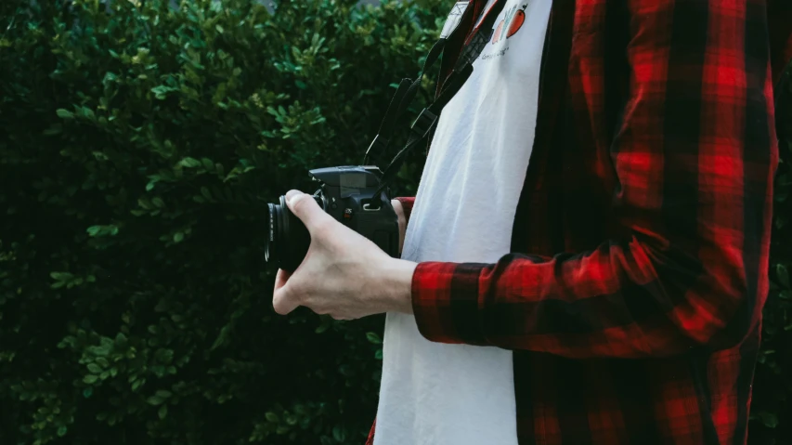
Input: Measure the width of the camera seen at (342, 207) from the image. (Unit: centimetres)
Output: 13.2 centimeters
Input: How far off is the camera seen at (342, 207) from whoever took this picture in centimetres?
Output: 110.9 centimeters
